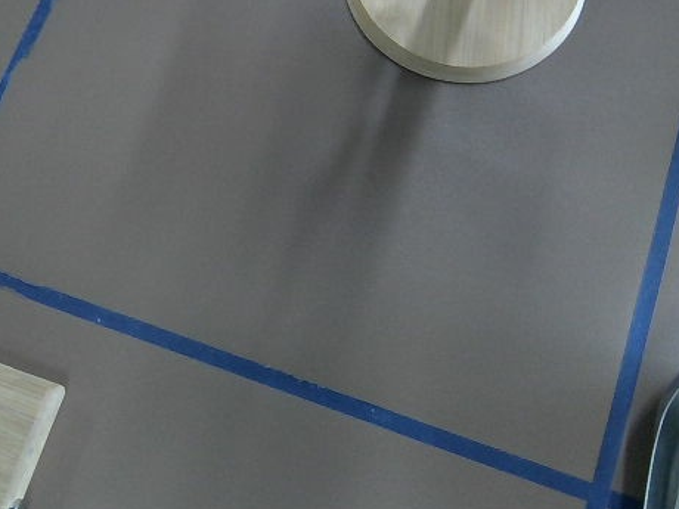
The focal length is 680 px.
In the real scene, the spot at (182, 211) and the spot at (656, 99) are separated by 29.3 cm, point to point.
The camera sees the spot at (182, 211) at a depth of 39.8 cm.
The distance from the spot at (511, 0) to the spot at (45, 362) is 34.8 cm.
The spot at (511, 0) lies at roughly 41.5 cm from the camera.
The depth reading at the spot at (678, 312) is 39.5 cm.
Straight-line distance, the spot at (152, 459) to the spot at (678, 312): 30.3 cm.
